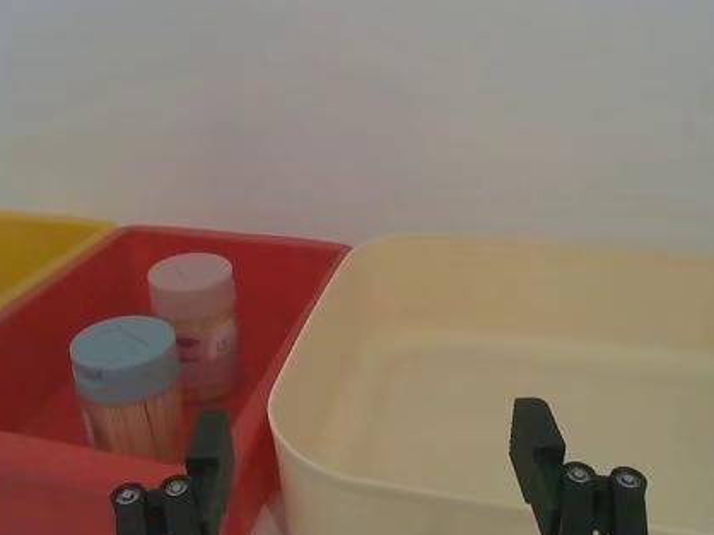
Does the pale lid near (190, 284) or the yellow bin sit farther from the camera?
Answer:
the yellow bin
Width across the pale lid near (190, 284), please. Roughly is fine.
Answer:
I'd say 46 mm.
